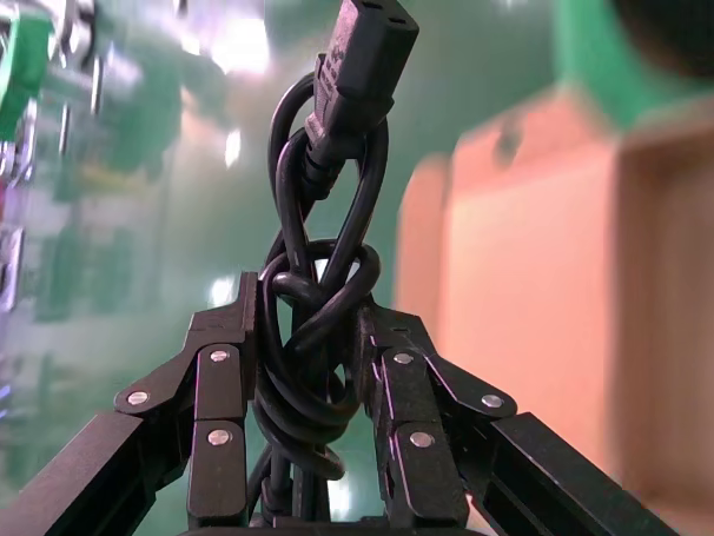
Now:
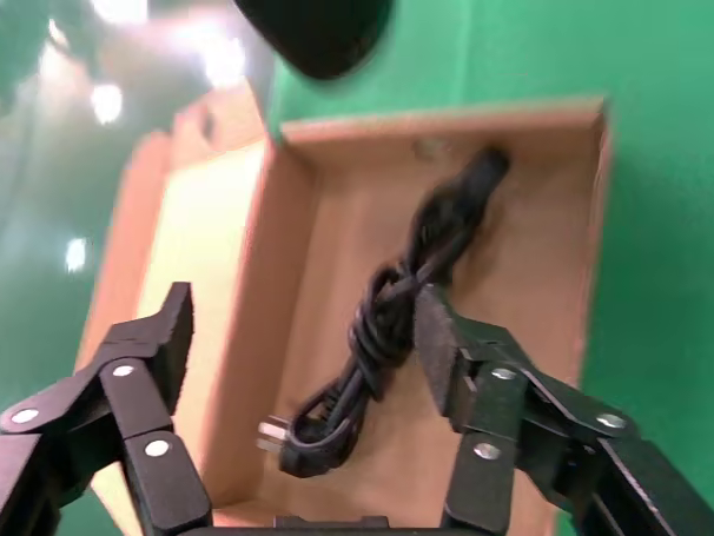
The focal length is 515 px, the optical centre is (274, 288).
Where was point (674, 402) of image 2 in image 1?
out of view
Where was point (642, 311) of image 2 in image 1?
out of view
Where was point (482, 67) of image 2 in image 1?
out of view
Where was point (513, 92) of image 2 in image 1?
out of view
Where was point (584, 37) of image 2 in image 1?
out of view
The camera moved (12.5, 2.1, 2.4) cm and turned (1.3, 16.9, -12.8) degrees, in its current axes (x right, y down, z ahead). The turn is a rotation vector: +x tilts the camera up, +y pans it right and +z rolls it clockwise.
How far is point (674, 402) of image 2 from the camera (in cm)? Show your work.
Match in image 1: out of view, so can't triangulate
Depth by eye ≈ 24.6 cm
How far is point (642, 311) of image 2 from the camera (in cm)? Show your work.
Match in image 1: out of view, so can't triangulate
Depth by eye ≈ 26.2 cm
